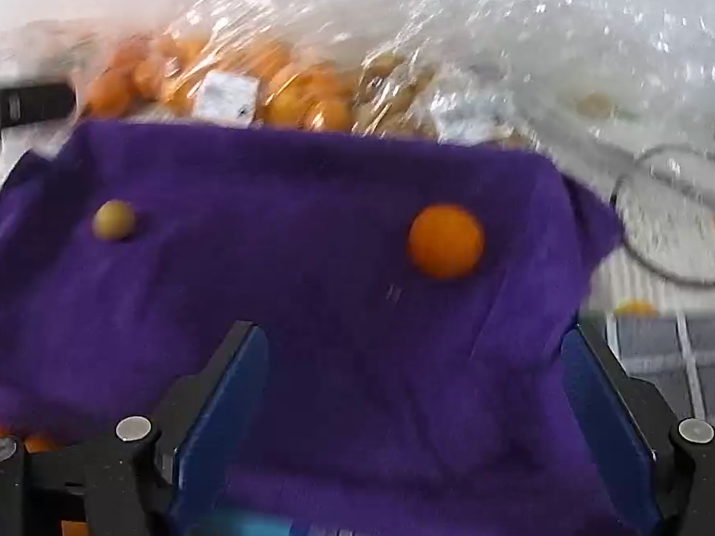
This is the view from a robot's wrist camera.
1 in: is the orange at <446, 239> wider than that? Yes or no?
Yes
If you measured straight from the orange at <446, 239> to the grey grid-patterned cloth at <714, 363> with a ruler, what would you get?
The estimated distance from the grey grid-patterned cloth at <714, 363> to the orange at <446, 239> is 6.4 in.
